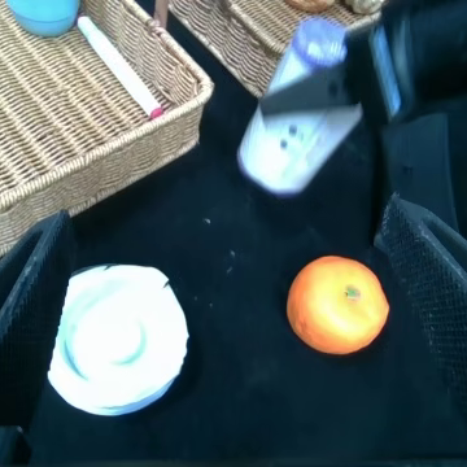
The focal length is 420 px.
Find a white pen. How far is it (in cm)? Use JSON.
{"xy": [126, 75], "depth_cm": 41.8}
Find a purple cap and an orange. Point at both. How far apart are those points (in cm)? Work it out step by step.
Purple cap: pixel (319, 46), depth: about 26.0 cm
Orange: pixel (336, 306), depth: about 30.5 cm
Difference in the image plane: about 17.3 cm
Depth difference = 30.5 - 26.0 = 4.5 cm
Distance = sqrt(difference in the image plane^2 + depth difference^2) = sqrt(17.3^2 + 4.5^2) = 17.9 cm
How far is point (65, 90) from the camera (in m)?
0.41
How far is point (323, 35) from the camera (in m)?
0.26
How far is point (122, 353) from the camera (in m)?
0.28
